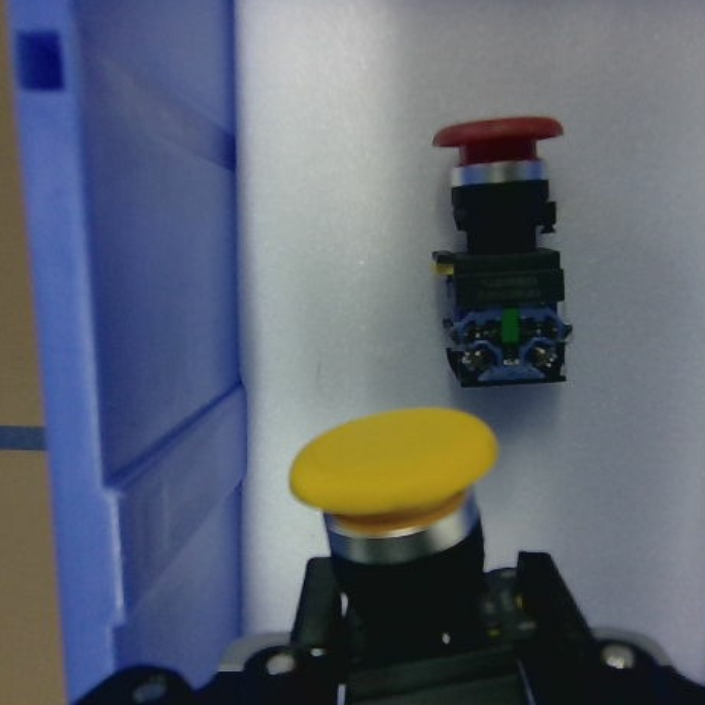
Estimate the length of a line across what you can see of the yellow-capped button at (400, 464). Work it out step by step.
Actual size ≈ 4.2 cm
Edge pixels: (290, 478), (496, 453)
Size in pixels = sqrt((496 - 290)^2 + (478 - 453)^2) = 208 px
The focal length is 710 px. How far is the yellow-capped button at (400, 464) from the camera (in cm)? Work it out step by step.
Depth = focal length * actual size / size in pixels = 710 * 4.2 / 208 = 14.3 cm
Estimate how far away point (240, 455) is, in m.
0.24
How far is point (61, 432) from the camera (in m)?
0.14
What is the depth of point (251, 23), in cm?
22.8
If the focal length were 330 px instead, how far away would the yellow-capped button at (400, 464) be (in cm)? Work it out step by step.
Depth = focal length * actual size / size in pixels = 330 * 4.2 / 208 = 6.7 cm
